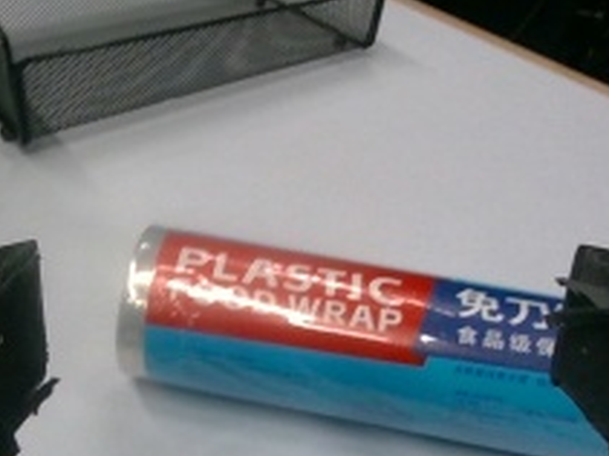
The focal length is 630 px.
**Question:** If I drew a straight line from the roll at (376, 327) to point (186, 342), how long would it be? In m, please.
**Answer:** 0.066 m

**Question:** Please tell me the depth of point (76, 79) as seen from the camera. In m, please.
**Answer:** 0.360 m

**Question:** Find which of the roll at (376, 327) and point (607, 431) lies farther from the camera.
**Answer:** the roll at (376, 327)

**Question:** Not the pixel distance, the real one: how far is point (408, 316) from point (76, 79)? In m, please.
**Answer:** 0.249 m

